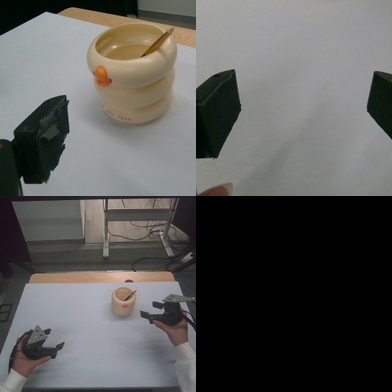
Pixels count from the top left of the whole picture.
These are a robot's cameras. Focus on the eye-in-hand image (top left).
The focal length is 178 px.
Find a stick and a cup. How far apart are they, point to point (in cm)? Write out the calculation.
Stick: at (156, 42), depth ≈ 18.9 cm
Cup: at (131, 77), depth ≈ 17.4 cm
Difference across the image ≈ 4.8 cm
Depth difference = 18.9 - 17.4 = 1.5 cm
Distance = √(difference across the image² + depth difference²) = √(4.8² + 1.5²) = 5.0 cm
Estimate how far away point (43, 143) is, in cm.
7.1
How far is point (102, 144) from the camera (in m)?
0.227
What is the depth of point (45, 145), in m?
0.072
